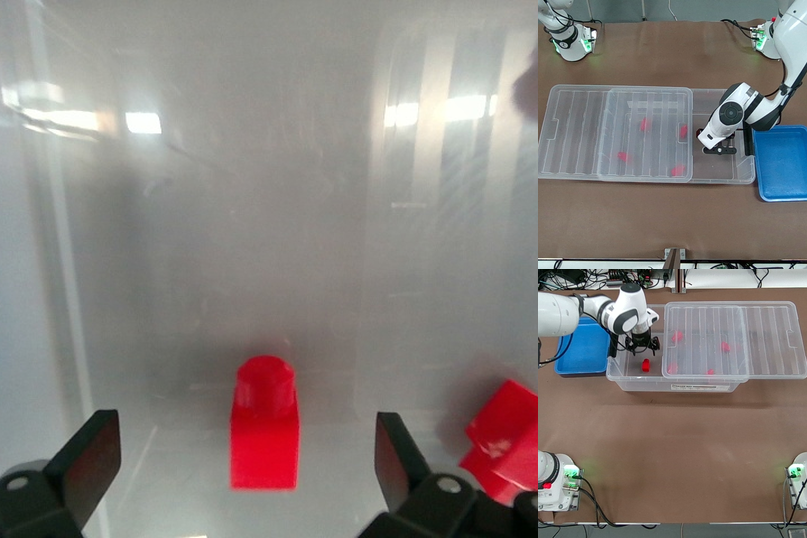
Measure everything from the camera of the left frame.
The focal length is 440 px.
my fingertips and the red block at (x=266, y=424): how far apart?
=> It measures 28 mm.
